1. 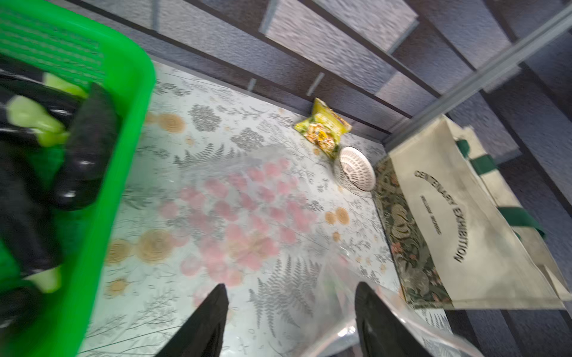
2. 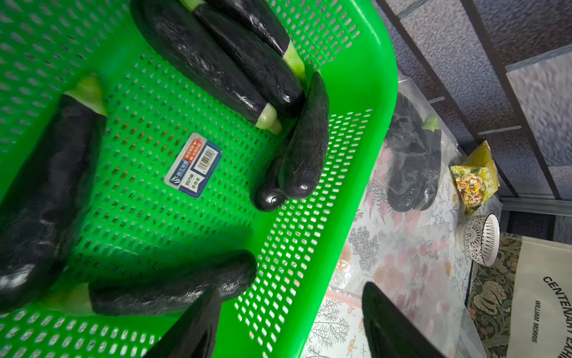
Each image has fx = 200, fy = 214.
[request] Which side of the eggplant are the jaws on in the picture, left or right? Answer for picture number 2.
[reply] right
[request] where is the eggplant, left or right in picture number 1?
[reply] left
